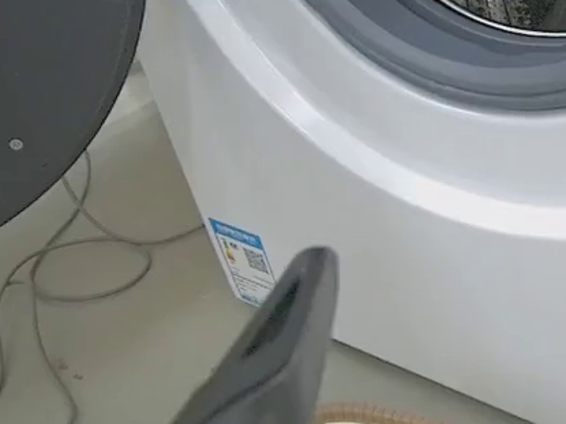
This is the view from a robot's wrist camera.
how far away is the spot at pixel [36, 372] from the camera in this shot
Give it in centimetres. Return JSON. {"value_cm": 79.1}
Checking: how far is the spot at pixel [173, 370] from my camera right now, in centimetres? Return JSON. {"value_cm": 73.7}
Compare the depth of the spot at pixel [528, 154] and the spot at pixel [207, 47]; which is closer to the camera? Return JSON. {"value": "spot at pixel [528, 154]"}
Figure out the depth difference between the spot at pixel [338, 194] and the closer spot at pixel [512, 146]
Give it in centimetres. Return JSON. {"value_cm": 11.8}
